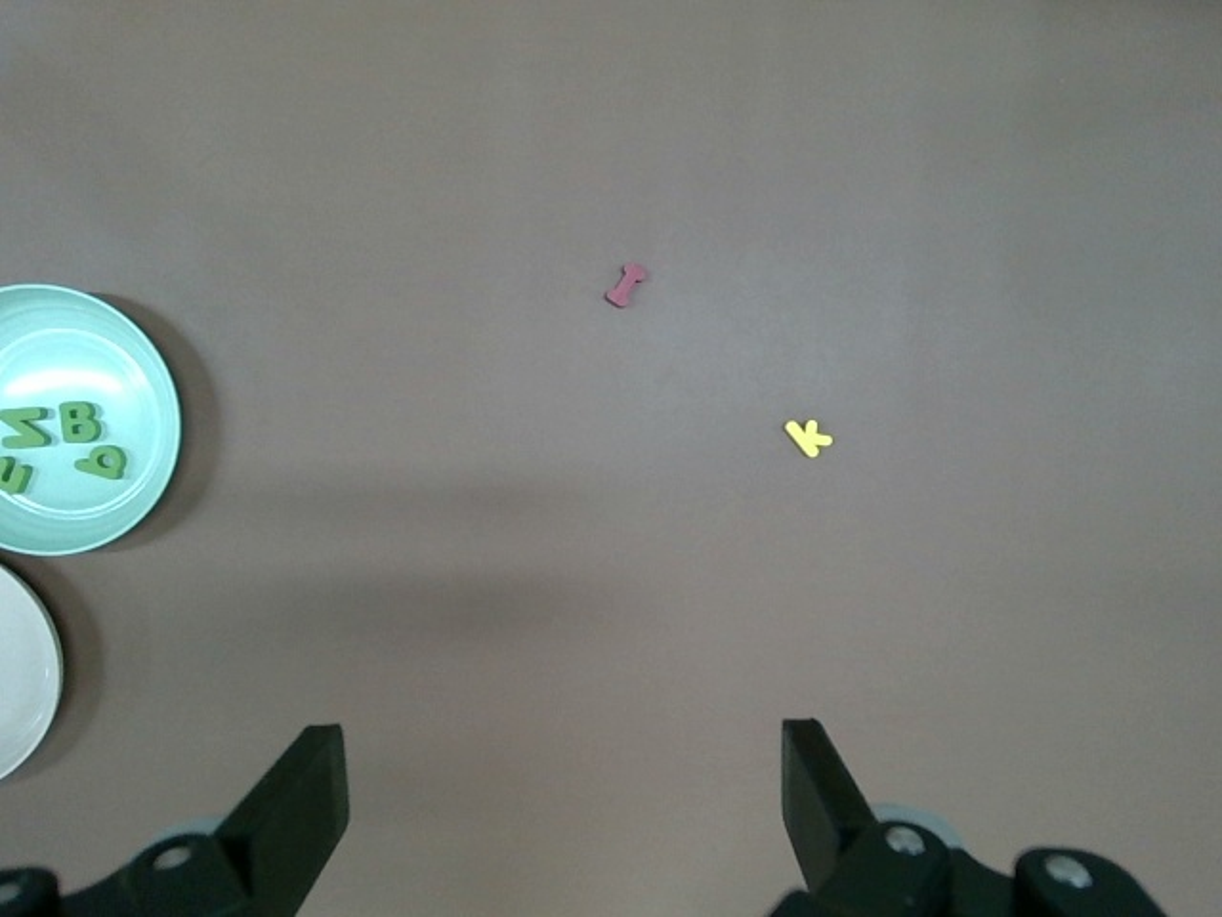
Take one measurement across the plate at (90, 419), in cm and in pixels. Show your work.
True size ~ 18.5 cm
Opposite edges: (90, 297), (90, 549)
Size in pixels = 549 - 297 = 252 px
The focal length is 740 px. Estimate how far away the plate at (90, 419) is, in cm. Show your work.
Depth = focal length * true size / size in pixels = 740 * 18.5 / 252 = 54.3 cm
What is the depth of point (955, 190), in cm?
55.9
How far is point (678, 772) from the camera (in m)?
0.590
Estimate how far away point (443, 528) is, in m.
0.572
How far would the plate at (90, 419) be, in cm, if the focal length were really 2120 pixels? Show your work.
Depth = focal length * true size / size in pixels = 2120 * 18.5 / 252 = 155.6 cm
